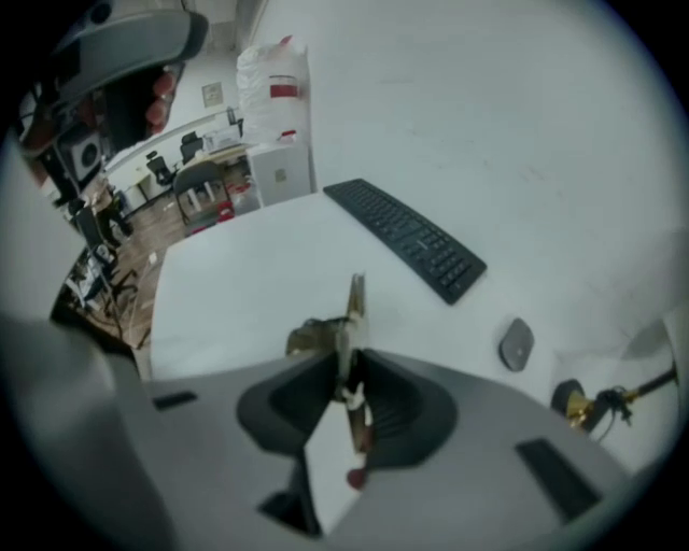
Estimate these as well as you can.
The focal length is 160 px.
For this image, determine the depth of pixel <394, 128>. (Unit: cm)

Around 31.1 cm.

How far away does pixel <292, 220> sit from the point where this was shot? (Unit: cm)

Estimated at 36.5 cm.

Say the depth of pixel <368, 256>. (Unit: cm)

About 29.7 cm.

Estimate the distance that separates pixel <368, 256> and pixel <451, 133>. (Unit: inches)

About 11.3 in.

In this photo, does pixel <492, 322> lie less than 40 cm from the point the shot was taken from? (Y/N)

Y.

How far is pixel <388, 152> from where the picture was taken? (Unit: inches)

14.3 in from the camera.

